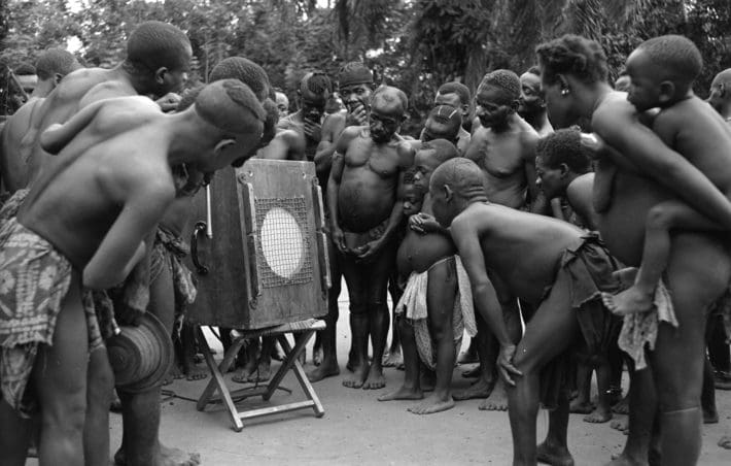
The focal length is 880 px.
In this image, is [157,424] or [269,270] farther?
[269,270]

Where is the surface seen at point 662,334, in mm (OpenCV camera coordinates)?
(1170, 399, 3482)

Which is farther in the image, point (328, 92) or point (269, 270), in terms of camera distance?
point (328, 92)

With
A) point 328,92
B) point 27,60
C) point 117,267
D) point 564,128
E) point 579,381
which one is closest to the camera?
point 117,267

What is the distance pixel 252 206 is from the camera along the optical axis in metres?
5.02

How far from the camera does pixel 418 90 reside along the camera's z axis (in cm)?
1416

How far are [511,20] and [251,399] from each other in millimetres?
8412

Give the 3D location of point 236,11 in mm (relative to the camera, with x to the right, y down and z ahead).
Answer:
(-2280, -3896, 15602)

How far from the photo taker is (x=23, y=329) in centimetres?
309

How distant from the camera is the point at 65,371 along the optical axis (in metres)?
3.17

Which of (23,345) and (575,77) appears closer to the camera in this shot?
(23,345)

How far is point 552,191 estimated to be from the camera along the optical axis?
4641mm

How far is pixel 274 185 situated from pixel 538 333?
1877 millimetres

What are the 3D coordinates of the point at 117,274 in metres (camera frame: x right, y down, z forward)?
(-0.87, 0.15, 3.09)

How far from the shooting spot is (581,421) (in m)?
5.30

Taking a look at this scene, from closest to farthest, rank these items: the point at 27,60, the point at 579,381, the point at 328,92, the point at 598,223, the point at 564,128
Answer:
1. the point at 598,223
2. the point at 564,128
3. the point at 579,381
4. the point at 328,92
5. the point at 27,60

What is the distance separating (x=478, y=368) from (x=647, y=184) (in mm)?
3086

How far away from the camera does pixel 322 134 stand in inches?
271

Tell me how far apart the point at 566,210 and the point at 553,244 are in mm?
1611

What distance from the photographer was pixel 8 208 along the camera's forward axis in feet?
11.6

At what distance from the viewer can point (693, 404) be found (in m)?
3.47

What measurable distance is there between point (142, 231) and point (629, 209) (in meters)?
1.93

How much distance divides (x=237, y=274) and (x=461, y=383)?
208 centimetres
